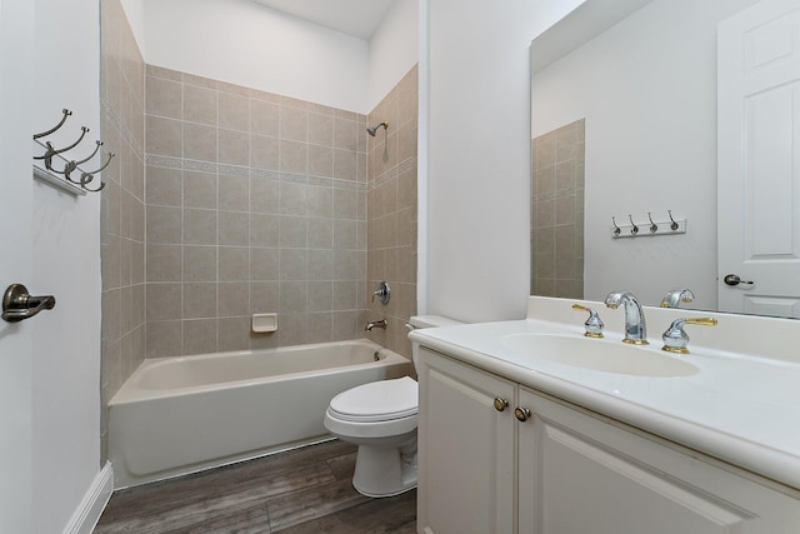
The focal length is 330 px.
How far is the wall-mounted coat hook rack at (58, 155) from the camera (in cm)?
107.7
